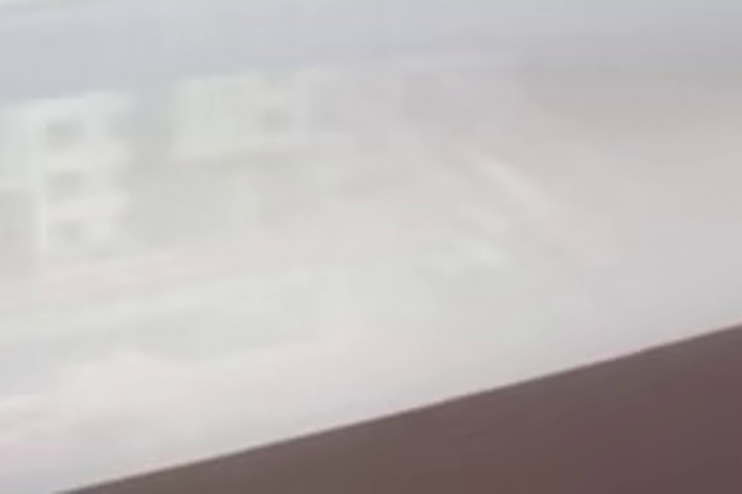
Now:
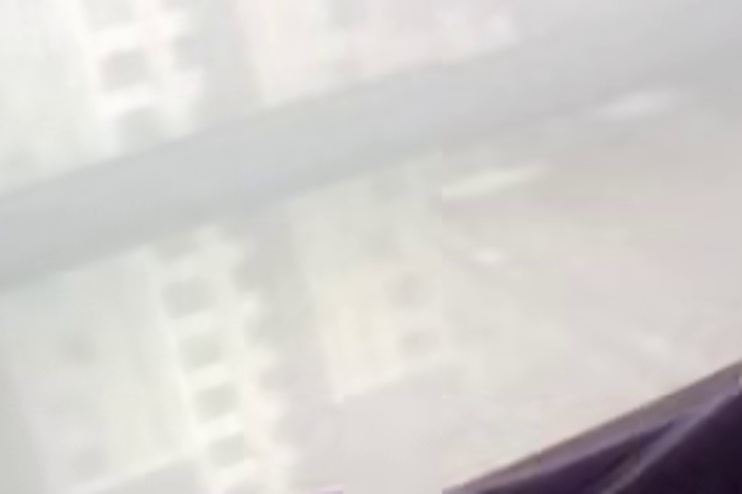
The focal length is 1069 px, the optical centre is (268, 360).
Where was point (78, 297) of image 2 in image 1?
out of view
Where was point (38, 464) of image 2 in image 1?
out of view
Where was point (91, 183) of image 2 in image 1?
out of view
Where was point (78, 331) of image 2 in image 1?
out of view
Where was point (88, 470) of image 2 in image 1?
out of view
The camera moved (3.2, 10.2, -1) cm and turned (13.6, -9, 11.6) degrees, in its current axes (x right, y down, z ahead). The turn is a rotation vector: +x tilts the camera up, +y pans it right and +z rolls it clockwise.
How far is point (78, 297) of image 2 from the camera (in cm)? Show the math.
In image 1: out of view, so can't triangulate
Depth by eye ≈ 77.4 cm
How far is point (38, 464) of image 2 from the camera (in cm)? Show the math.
In image 1: out of view, so can't triangulate
Depth by eye ≈ 80.5 cm
